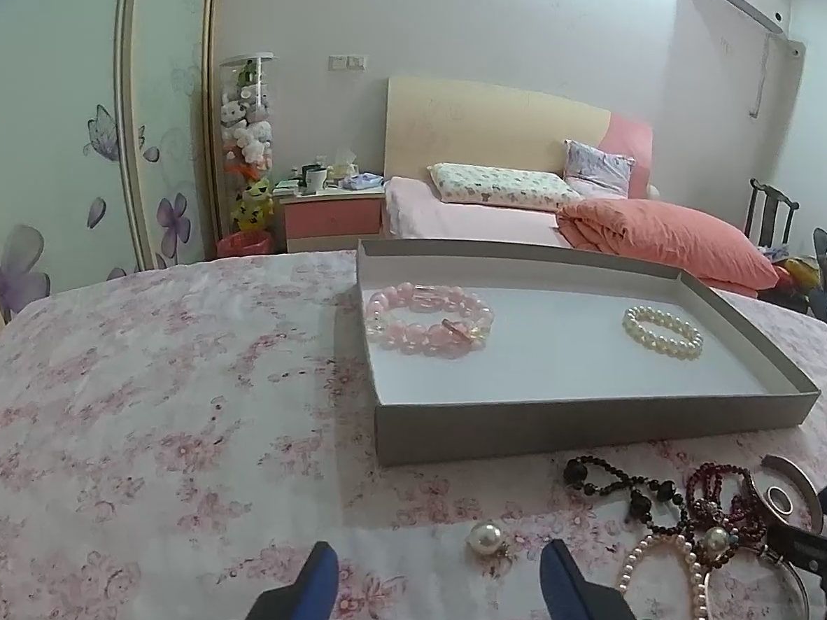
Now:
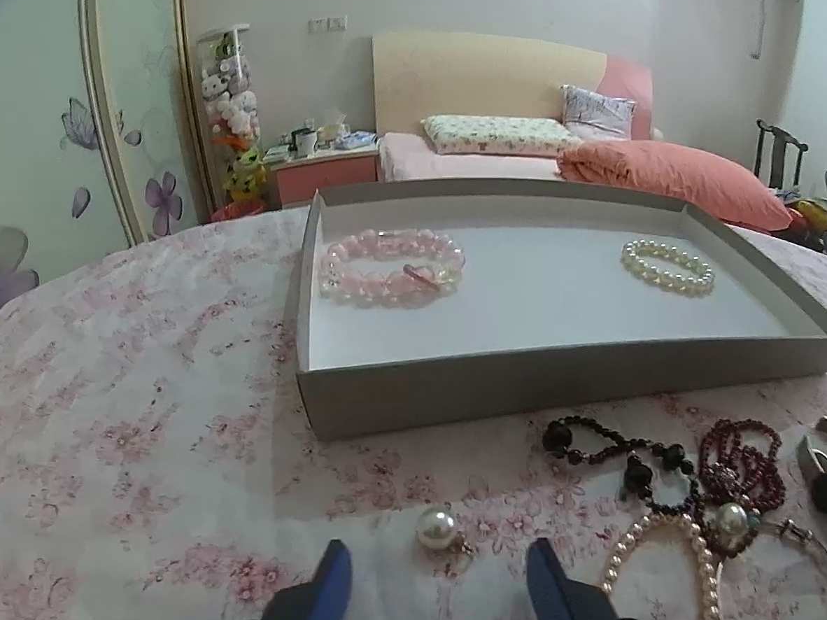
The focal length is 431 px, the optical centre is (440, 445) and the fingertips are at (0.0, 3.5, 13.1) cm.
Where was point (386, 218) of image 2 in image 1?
[417, 272]
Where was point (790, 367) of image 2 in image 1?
[766, 420]
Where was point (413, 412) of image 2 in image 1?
[463, 446]
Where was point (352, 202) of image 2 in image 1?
[388, 254]
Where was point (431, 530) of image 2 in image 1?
[482, 539]
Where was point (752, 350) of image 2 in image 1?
[733, 405]
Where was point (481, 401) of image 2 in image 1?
[516, 440]
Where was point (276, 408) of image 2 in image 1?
[336, 434]
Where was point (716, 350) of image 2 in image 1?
[702, 406]
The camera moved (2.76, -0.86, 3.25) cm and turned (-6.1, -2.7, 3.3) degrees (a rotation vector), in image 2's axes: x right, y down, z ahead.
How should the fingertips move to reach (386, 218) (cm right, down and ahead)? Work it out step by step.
In image 1: (417, 272)
Lens distortion: too large to triangulate
Estimated depth ≈ 27.3 cm
Right of the camera ≈ -3.8 cm
Down from the camera ≈ -16.0 cm
Offset = (right, down, depth) − fingertips = (-3.8, -16.0, 27.3) − (0.0, 3.5, 13.1) = (-3.8, -19.5, 14.2) cm
Between the fingers? no
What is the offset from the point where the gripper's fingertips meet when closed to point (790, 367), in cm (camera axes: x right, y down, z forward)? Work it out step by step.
In image 1: (766, 420)
Lens distortion: too large to triangulate
Estimated depth ≈ 18.3 cm
Right of the camera ≈ 20.1 cm
Down from the camera ≈ -4.5 cm
Offset = (right, down, depth) − fingertips = (20.1, -4.5, 18.3) − (0.0, 3.5, 13.1) = (20.1, -8.0, 5.2) cm
Between the fingers? no
